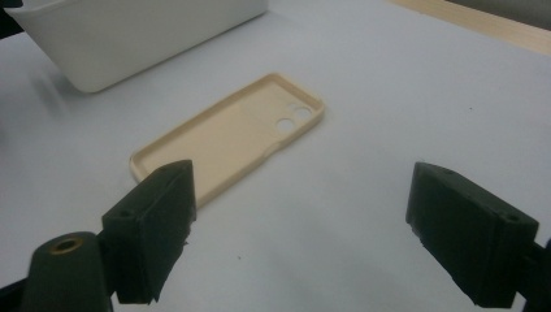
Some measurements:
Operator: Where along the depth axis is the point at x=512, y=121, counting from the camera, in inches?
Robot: ~9.3 in.
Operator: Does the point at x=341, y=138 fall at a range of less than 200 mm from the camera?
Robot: No.
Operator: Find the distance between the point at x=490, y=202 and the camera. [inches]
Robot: ~2.8 in.
